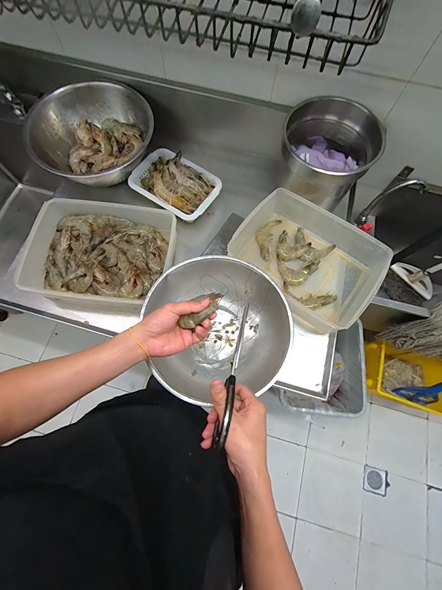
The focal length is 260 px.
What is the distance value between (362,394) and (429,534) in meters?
0.965

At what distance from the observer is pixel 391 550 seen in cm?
117.0

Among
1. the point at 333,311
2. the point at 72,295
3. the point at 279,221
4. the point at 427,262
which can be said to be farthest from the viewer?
the point at 427,262

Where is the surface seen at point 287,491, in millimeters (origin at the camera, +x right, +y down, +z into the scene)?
(321, 950, 1249)

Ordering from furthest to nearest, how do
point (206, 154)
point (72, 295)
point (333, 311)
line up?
point (206, 154) > point (333, 311) > point (72, 295)

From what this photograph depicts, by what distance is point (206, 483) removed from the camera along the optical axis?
333mm

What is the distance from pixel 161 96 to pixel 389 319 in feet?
4.116

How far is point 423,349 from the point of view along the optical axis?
3.222ft

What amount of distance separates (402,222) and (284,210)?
1.580ft

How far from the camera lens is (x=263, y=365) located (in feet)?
1.759

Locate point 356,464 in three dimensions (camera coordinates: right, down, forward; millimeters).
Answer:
(667, 837, 1271)

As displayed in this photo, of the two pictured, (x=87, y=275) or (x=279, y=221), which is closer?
(x=87, y=275)

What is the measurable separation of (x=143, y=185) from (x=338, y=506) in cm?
160.6

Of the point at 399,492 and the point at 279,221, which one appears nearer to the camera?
the point at 279,221

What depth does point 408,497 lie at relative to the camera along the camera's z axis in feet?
4.071

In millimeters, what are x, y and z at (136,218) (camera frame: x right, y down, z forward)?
(-236, -215, 722)

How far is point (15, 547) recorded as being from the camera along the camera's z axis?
0.550 feet

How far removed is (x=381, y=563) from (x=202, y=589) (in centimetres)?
156.8

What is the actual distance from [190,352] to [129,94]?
73.7 centimetres

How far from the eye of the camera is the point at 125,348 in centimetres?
41.2

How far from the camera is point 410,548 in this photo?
116.5 centimetres

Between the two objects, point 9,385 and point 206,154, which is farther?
point 206,154

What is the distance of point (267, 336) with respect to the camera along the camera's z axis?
59.5 cm
